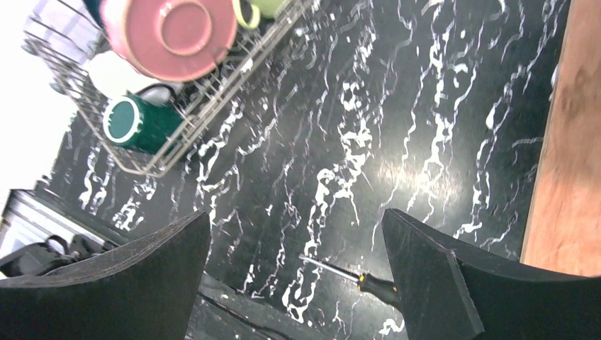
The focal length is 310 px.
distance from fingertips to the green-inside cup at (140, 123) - 38.9 cm
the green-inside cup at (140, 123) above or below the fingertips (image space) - Above
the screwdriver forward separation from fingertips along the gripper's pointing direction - 5.5 cm
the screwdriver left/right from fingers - Right 10.1 cm
